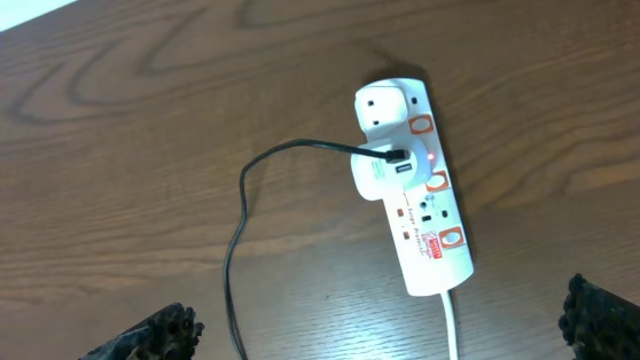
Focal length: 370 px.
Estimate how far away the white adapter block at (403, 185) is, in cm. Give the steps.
True size: about 20.7 cm
Edge pixels: (376, 81), (433, 294)
Size in the image = sqrt((433 - 376)^2 + (294 - 81)^2) = 220 px
Distance = focal length * true size / size in the image = 370 * 20.7 / 220 = 34.8 cm
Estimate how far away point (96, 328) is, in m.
0.46
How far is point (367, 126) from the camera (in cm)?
35.2
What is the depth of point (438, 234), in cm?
34.6
